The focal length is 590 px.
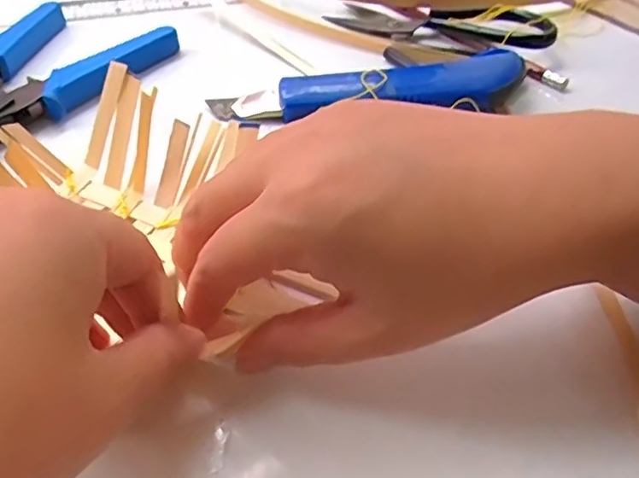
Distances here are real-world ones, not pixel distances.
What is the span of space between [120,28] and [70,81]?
9.5 cm

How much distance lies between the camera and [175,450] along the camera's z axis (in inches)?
7.67

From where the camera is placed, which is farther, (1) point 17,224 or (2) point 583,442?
(2) point 583,442

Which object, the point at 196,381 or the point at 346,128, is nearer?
the point at 346,128

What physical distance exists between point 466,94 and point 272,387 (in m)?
0.199

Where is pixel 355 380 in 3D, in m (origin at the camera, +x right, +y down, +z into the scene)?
(0.013, 0.051, 0.215)

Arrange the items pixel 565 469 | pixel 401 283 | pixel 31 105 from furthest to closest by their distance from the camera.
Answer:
pixel 31 105 → pixel 565 469 → pixel 401 283

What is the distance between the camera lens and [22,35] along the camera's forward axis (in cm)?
37.2

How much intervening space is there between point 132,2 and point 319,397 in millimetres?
352

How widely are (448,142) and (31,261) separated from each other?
11.3cm

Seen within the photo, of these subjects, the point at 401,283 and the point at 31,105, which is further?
the point at 31,105

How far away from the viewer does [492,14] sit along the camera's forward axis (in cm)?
39.8

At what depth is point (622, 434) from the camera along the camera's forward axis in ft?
0.657

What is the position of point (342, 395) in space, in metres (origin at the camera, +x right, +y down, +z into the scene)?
(0.008, 0.056, 0.211)

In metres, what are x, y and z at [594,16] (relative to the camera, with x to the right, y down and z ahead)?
(0.197, -0.160, 0.426)

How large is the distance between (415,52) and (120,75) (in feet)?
0.634

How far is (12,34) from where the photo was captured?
37.2 cm

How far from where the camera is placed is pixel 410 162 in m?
0.165

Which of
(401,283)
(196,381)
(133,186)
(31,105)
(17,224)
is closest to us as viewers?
(17,224)

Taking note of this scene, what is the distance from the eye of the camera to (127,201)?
0.903 feet

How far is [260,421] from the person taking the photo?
0.668 feet

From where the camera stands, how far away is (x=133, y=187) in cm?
27.6

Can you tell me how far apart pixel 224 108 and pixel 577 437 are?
24.1 centimetres
